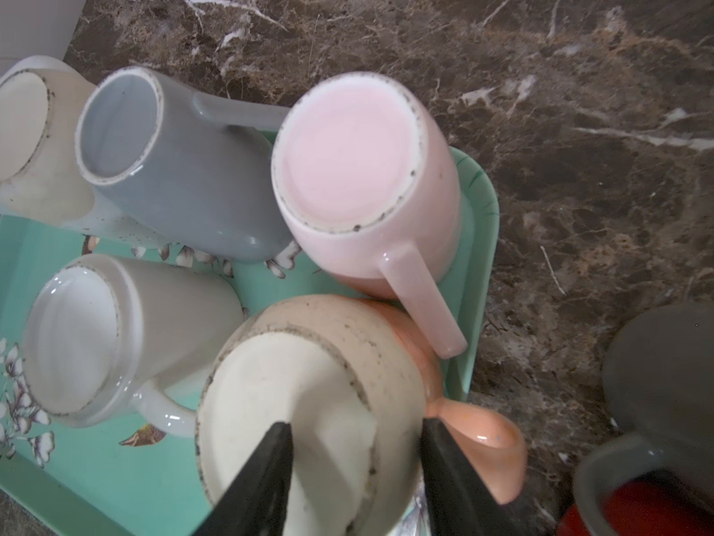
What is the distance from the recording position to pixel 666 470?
117 millimetres

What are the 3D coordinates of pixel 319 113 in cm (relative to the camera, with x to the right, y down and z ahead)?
(-1.3, -4.8, 10.0)

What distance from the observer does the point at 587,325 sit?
161 mm

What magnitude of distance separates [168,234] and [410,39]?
7.90 inches

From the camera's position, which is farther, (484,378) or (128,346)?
(484,378)

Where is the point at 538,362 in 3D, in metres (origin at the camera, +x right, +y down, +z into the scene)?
(0.100, 0.049, 0.166)

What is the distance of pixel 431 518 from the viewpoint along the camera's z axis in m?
0.085

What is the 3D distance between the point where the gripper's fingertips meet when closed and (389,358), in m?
0.025

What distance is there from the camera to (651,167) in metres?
0.161

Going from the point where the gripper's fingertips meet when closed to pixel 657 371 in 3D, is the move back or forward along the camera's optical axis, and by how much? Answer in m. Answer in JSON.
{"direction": "forward", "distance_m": 0.023}

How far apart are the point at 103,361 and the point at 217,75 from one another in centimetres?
23.2

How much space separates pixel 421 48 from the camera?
208 mm

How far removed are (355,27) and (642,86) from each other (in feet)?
0.618

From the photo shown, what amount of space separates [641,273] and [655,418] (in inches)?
2.95

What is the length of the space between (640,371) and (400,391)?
11.1cm

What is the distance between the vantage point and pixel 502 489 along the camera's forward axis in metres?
0.108

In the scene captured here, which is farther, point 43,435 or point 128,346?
point 43,435

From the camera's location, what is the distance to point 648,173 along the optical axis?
6.34 inches

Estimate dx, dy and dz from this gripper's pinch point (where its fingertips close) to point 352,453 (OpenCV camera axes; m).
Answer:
(0.000, 0.000, -0.008)

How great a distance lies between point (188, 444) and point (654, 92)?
0.360 meters

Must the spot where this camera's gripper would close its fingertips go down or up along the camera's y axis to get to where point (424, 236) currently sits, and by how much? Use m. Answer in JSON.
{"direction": "up", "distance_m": 0.060}

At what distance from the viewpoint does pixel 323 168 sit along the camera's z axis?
9.7cm

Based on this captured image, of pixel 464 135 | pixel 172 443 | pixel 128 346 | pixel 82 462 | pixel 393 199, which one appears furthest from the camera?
pixel 82 462

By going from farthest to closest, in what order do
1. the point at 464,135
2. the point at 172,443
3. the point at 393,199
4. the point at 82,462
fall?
the point at 82,462 > the point at 172,443 > the point at 464,135 > the point at 393,199

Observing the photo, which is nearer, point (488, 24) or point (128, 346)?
point (128, 346)

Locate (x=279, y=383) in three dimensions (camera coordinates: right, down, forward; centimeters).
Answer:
(-2.5, 3.5, 9.8)

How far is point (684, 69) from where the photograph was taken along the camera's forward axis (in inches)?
6.37
